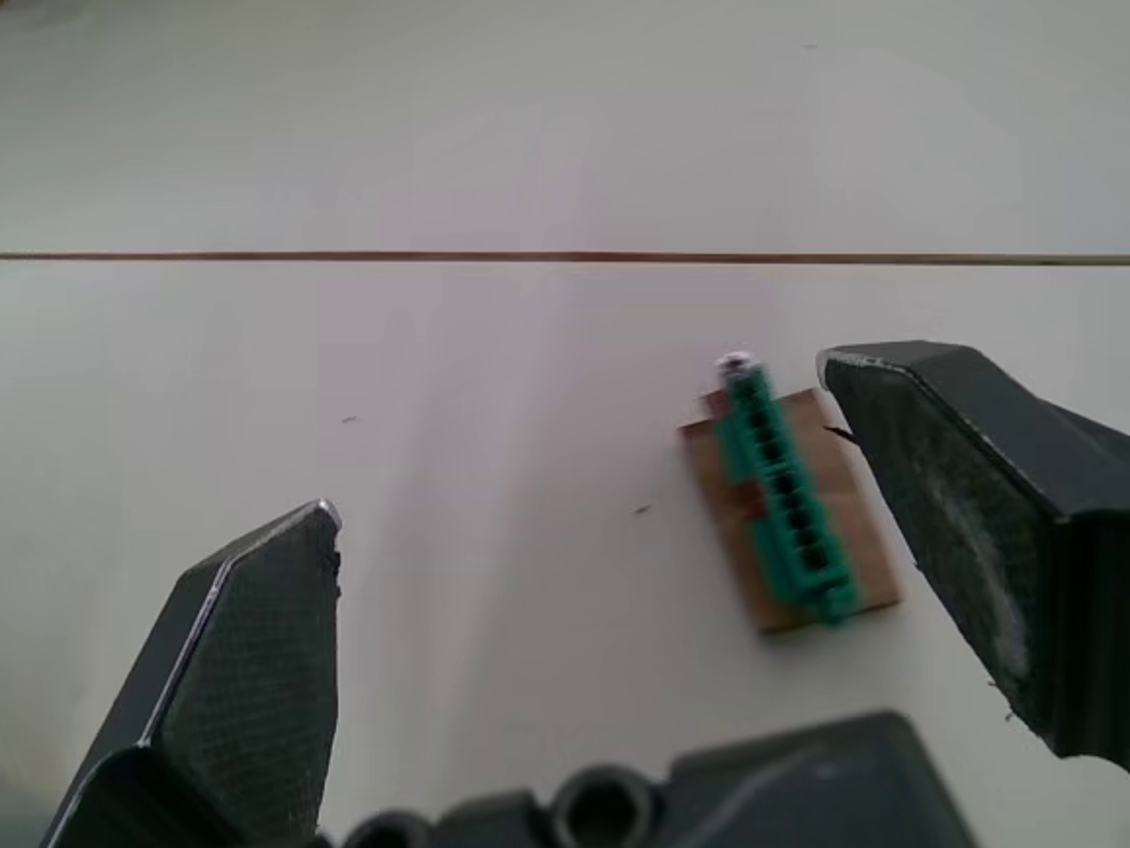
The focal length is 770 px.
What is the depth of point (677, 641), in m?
0.124
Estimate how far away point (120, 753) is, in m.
0.061
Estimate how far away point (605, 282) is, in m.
0.176
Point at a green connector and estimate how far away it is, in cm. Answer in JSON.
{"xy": [798, 548], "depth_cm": 11.9}
